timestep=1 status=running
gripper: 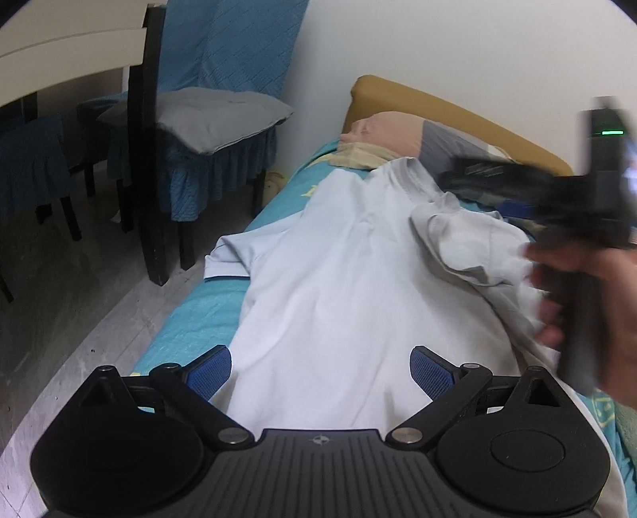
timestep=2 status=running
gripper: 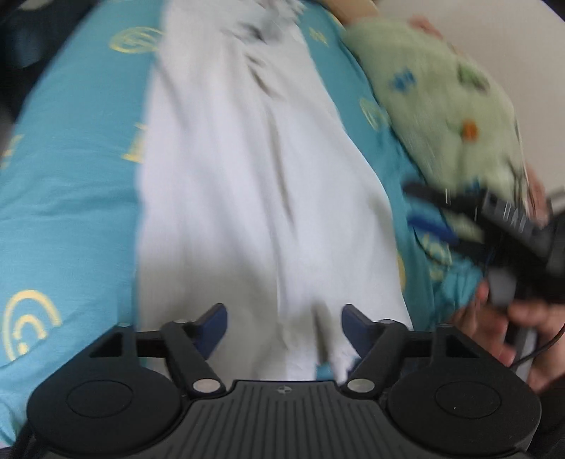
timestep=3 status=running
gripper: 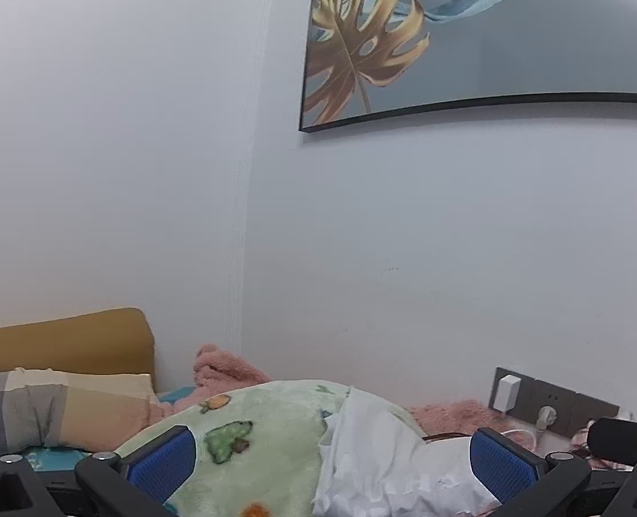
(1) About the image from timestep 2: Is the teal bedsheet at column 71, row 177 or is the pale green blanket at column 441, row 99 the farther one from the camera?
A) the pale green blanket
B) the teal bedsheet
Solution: A
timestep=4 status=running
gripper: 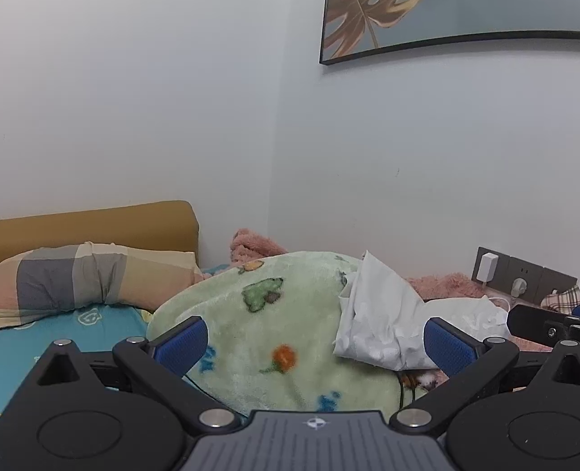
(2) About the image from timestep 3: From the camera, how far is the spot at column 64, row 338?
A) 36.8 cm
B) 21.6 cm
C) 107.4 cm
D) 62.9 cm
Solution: C
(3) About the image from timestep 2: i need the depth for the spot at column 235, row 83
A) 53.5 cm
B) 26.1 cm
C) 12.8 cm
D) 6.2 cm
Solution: B
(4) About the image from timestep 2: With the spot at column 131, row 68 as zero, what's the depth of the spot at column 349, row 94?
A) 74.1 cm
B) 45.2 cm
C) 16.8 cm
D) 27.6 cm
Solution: C
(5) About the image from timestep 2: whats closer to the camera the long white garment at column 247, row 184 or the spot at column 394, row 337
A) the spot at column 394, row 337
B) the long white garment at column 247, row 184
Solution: A
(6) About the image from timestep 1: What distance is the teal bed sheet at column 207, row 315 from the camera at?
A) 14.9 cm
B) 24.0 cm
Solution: B
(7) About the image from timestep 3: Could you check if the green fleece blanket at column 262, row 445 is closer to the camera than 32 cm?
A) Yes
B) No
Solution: B
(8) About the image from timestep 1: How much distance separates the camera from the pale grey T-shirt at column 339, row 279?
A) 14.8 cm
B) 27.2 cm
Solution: B
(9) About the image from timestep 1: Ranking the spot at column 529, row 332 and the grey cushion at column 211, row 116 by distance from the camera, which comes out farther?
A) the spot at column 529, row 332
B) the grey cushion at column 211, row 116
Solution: B
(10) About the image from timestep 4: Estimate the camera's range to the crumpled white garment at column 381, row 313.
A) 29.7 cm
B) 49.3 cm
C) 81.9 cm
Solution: B
